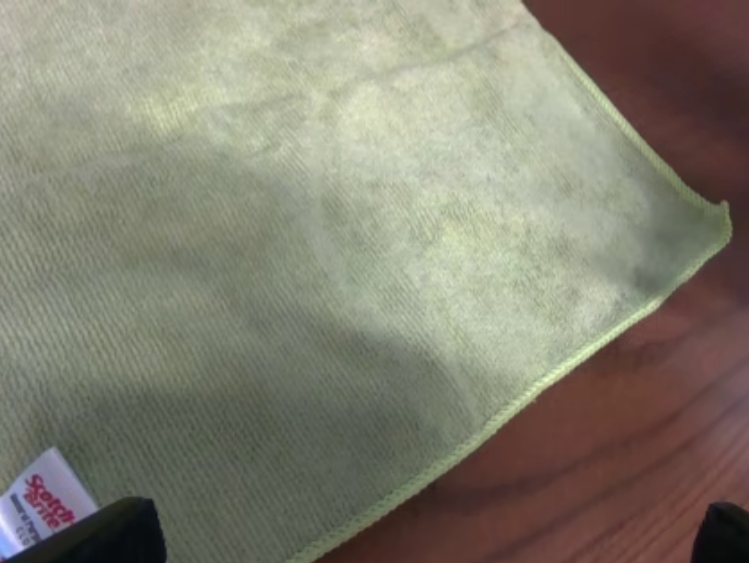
Along the gripper's pointing direction, the green cloth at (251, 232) lies ahead of the fingertips by 0.122 m.
The side of the gripper that the white tag is on is the left.
I need to move sideways to line up with the green cloth, and the move is 0.058 m to the left.
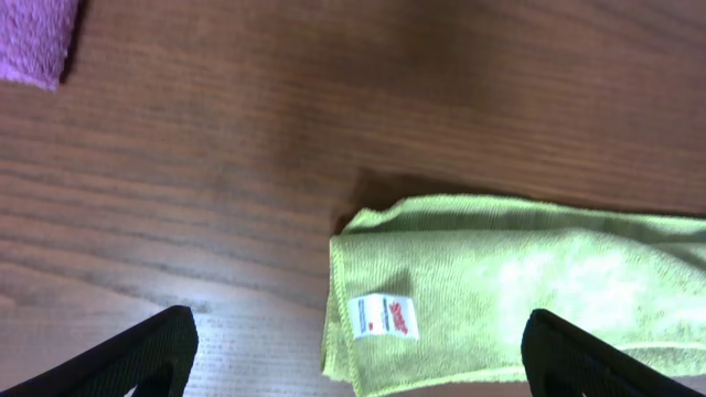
Along the gripper's pointing direction, the purple cloth at (35, 20) lies ahead of the fingertips by 0.105 m.
The side of the gripper that the green cloth at (489, 258) is on is the right.
I need to move sideways to line up with the purple cloth at (35, 20), and the move is 0.141 m to the left.
